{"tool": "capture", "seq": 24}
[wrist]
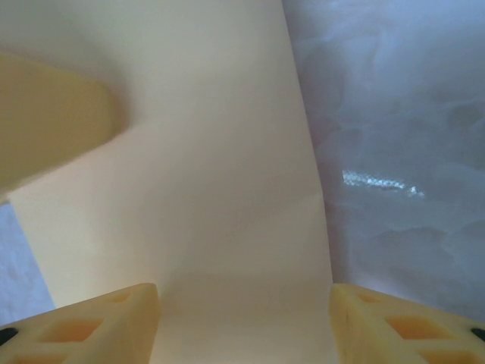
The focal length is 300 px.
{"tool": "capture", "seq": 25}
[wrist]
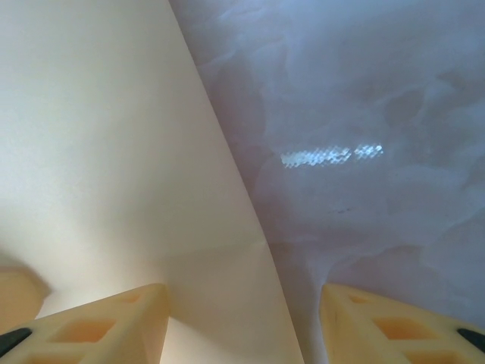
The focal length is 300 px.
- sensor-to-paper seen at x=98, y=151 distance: 8.9 centimetres
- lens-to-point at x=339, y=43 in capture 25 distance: 8.1 centimetres
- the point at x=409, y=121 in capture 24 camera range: 9.9 centimetres
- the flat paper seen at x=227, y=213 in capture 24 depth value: 10.9 centimetres
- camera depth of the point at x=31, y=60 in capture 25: 8.7 centimetres
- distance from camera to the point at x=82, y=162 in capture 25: 9.0 centimetres
